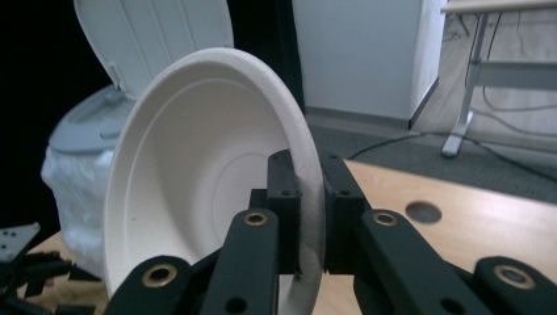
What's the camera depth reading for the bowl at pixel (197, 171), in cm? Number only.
19.8
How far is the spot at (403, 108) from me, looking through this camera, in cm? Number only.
171.7
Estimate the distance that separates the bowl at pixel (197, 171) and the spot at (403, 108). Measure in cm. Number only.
175.0
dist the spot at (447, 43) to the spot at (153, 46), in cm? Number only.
346.3
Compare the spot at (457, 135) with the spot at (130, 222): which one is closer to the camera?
spot at (130, 222)
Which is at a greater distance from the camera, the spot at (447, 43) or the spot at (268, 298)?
spot at (447, 43)
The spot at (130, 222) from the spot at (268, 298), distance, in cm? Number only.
17.1
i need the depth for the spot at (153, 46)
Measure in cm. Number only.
33.8
